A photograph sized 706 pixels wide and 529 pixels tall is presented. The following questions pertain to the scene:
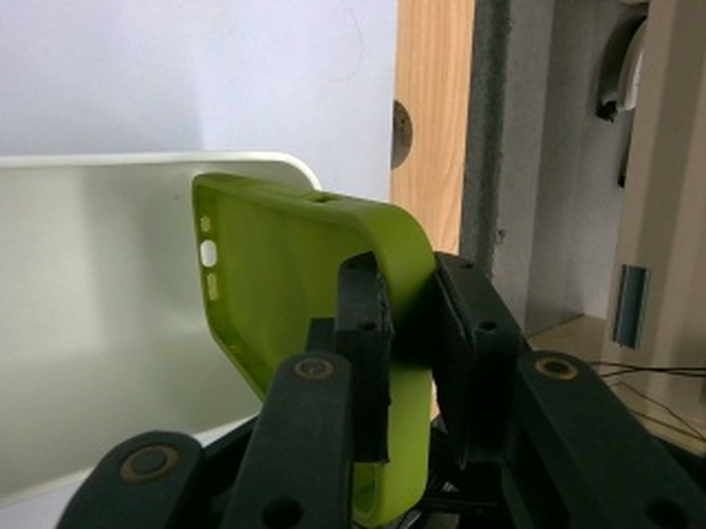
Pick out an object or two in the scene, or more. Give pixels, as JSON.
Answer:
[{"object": "lime green phone case", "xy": [283, 287]}]

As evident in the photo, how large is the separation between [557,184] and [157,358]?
1576mm

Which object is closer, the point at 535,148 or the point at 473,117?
the point at 473,117

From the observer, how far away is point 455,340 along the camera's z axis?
80mm

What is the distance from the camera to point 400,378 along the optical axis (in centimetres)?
9.3

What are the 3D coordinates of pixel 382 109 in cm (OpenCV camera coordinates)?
(1.9, -9.9, 30.5)

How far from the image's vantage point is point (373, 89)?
29.8 cm

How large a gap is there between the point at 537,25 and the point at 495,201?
0.523m

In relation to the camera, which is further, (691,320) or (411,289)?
(691,320)

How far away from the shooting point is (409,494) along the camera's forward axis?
0.330ft

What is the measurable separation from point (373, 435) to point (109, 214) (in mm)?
189

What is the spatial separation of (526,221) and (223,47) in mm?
1410

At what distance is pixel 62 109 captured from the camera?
0.202m

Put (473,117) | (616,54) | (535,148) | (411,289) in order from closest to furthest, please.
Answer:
(411,289) → (473,117) → (535,148) → (616,54)

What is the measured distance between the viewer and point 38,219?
0.204m

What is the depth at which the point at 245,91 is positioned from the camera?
0.816 ft

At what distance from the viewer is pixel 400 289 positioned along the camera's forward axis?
0.299 feet

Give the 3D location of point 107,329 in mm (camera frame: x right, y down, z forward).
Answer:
(-116, 31, 228)
